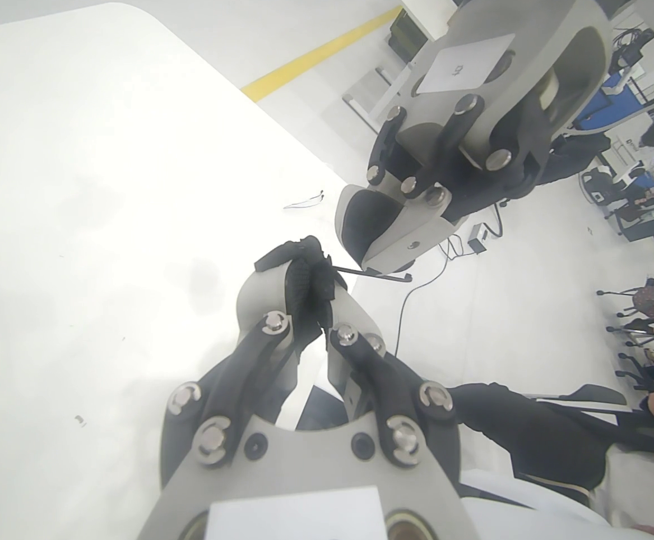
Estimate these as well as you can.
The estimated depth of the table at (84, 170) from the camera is 29 cm.
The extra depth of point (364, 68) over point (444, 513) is 207 cm.
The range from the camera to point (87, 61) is 34 cm.
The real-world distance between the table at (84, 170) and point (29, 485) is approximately 32 cm.
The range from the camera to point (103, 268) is 27 cm.
